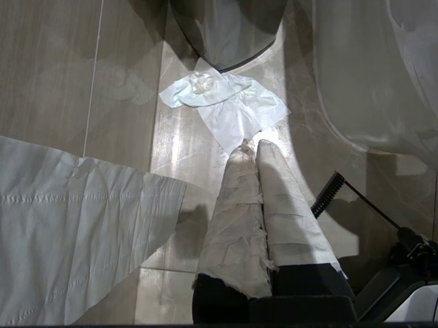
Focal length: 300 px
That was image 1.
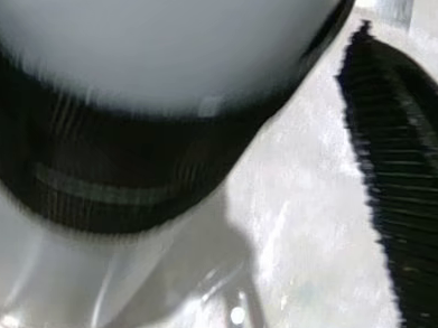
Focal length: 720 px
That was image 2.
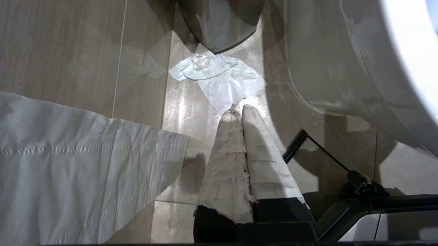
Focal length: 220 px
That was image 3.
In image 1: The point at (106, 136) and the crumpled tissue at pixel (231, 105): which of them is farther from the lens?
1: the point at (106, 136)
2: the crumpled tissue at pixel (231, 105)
2
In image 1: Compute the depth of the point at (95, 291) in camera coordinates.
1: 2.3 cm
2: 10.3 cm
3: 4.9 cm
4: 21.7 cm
4
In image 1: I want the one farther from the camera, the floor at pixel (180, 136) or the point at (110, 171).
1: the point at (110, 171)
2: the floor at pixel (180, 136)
2
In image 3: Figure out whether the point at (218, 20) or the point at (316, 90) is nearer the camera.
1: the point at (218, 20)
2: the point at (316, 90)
1
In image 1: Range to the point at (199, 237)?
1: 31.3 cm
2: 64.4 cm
2
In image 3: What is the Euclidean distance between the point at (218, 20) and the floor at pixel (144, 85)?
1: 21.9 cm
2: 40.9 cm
1
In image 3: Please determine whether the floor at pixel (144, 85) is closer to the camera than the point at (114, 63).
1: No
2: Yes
1
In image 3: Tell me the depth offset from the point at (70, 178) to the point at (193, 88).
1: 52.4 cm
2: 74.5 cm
1
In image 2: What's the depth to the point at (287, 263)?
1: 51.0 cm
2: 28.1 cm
2
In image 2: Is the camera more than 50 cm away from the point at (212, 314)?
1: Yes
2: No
2
